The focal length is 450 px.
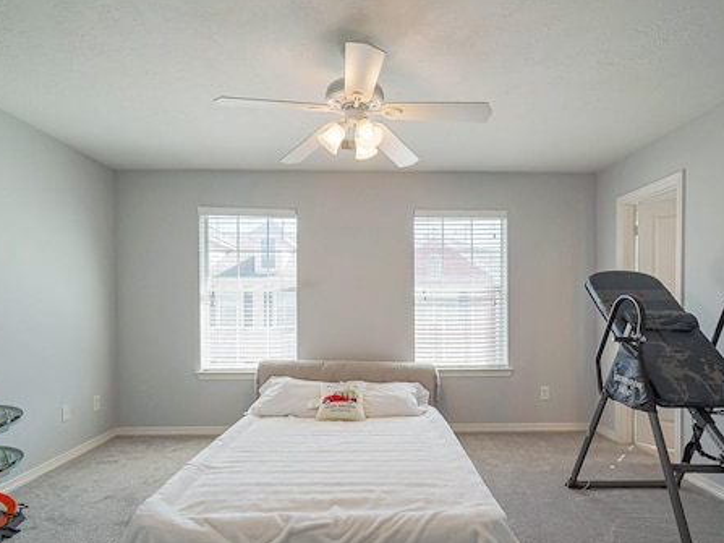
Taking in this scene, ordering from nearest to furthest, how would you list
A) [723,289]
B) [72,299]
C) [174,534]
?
1. [174,534]
2. [723,289]
3. [72,299]

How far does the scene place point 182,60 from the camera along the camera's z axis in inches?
95.2

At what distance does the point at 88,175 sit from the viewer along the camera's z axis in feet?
13.5

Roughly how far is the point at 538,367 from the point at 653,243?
1.54 meters

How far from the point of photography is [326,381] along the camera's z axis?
13.4ft

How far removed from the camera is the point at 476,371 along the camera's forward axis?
4.31 m

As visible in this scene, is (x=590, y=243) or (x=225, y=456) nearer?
(x=225, y=456)

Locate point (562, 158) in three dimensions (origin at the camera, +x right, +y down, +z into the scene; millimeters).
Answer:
(1812, -1014, 3917)

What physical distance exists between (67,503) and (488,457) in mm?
2970

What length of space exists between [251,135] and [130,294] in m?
2.11

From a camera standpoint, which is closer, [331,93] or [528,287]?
[331,93]

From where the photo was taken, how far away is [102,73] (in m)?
2.58

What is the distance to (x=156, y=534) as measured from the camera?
5.98ft

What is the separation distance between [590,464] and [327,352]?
244 centimetres

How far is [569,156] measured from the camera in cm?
387

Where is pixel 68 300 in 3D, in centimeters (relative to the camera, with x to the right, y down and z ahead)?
(-237, 24, 383)

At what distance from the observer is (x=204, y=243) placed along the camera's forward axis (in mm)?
4487

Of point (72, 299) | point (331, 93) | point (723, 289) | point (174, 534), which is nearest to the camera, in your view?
point (174, 534)

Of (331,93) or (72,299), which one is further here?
(72,299)

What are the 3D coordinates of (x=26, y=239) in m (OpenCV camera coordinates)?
(-2.38, -0.23, 3.40)

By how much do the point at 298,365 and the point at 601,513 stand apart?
8.57ft

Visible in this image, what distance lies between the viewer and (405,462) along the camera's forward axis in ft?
7.91

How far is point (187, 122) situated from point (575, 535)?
358 cm
